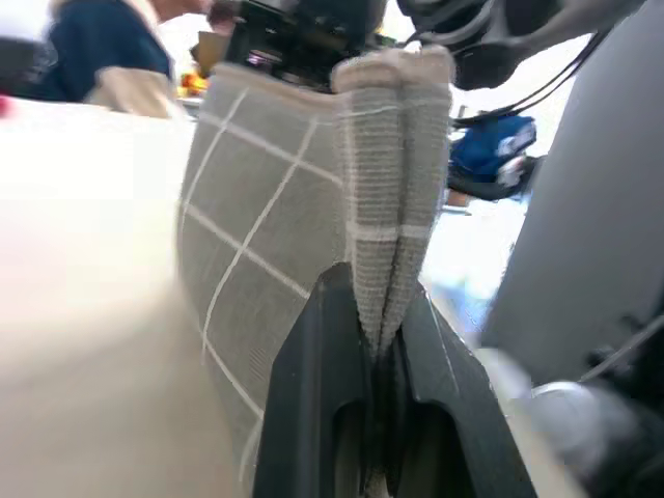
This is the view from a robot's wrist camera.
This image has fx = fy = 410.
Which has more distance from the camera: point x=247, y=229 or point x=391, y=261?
point x=247, y=229
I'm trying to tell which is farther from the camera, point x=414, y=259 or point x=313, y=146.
point x=313, y=146
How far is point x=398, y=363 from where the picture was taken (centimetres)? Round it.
6
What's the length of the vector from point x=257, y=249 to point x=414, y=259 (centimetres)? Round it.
9
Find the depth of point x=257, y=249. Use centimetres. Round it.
15
